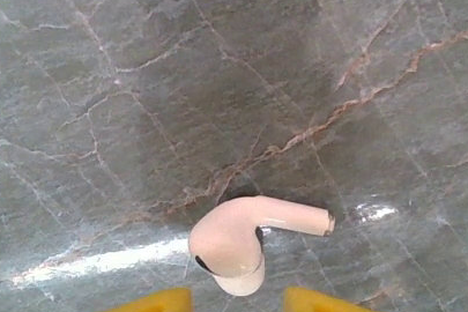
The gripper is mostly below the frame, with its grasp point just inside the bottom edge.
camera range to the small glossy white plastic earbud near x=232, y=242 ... 4 in
